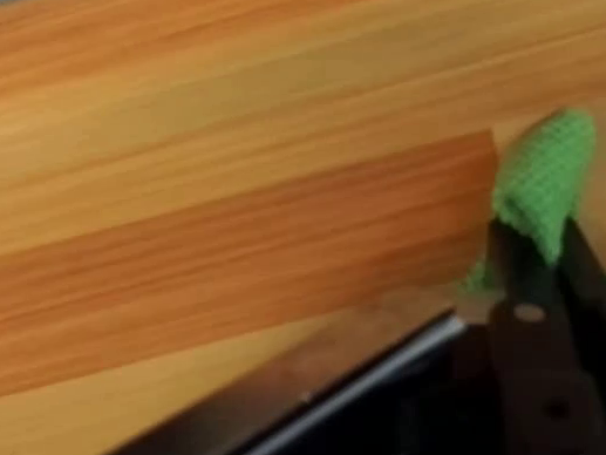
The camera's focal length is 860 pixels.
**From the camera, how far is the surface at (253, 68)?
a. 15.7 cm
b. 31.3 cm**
a.

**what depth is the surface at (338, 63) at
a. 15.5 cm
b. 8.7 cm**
a.

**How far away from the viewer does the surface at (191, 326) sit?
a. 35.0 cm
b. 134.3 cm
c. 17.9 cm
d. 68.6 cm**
c.

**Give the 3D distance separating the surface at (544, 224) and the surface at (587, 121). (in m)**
0.024 m.

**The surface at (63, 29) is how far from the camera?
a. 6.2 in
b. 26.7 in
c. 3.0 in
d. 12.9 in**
a.

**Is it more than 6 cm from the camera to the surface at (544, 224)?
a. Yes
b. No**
a.

